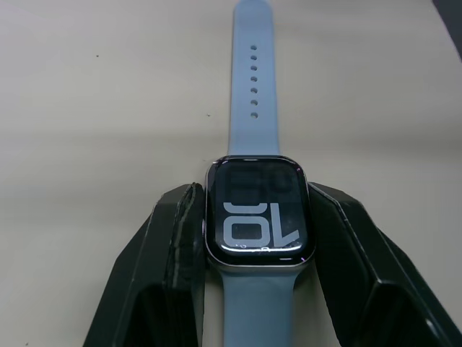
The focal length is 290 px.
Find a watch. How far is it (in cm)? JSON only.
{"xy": [258, 211], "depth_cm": 8.9}
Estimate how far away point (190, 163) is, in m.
0.115
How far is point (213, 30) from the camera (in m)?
0.148
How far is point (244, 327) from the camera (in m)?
0.082
